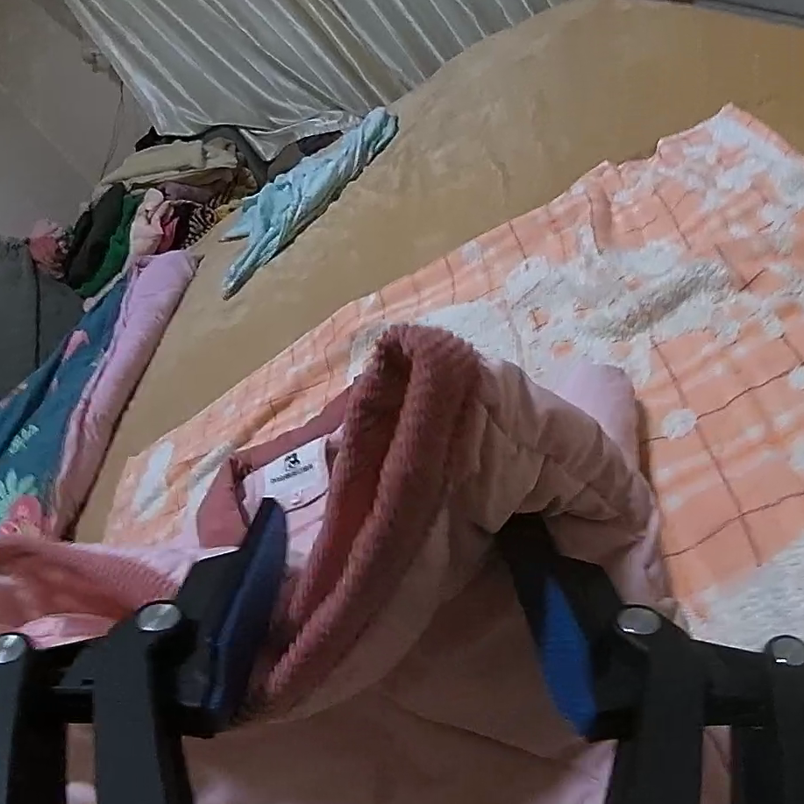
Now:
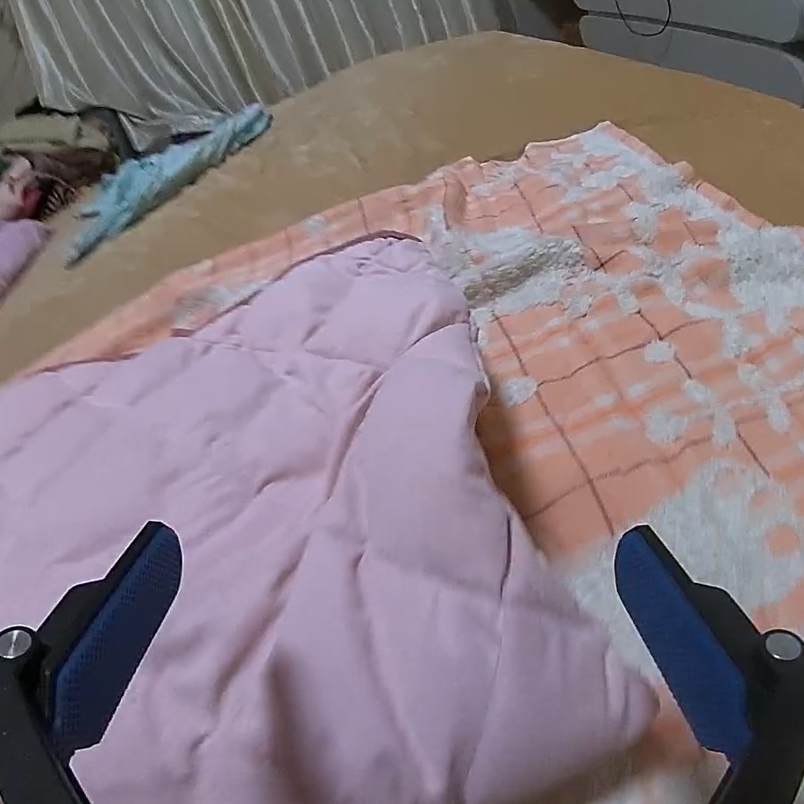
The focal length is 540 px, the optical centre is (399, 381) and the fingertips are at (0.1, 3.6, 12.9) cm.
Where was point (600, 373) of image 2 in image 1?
[751, 403]
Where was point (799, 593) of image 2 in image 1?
out of view
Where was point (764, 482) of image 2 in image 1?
out of view
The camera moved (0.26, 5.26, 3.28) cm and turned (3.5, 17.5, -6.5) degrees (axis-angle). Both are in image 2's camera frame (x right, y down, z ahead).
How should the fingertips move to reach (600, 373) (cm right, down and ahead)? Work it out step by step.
In image 1: (751, 403)
Lens distortion: too large to triangulate
Depth by eye ≈ 27.3 cm
Right of the camera ≈ 10.7 cm
Down from the camera ≈ -0.4 cm
Offset = (right, down, depth) − fingertips = (10.7, -0.4, 27.3) − (0.1, 3.6, 12.9) = (10.6, -4.0, 14.4) cm
Between the fingers? no
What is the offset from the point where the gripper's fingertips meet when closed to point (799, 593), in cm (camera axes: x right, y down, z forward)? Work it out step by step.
In image 1: out of view, so can't triangulate
Depth by eye ≈ 15.2 cm
Right of the camera ≈ 15.3 cm
Down from the camera ≈ 8.1 cm
Offset = (right, down, depth) − fingertips = (15.3, 8.1, 15.2) − (0.1, 3.6, 12.9) = (15.2, 4.5, 2.3) cm
Between the fingers? no
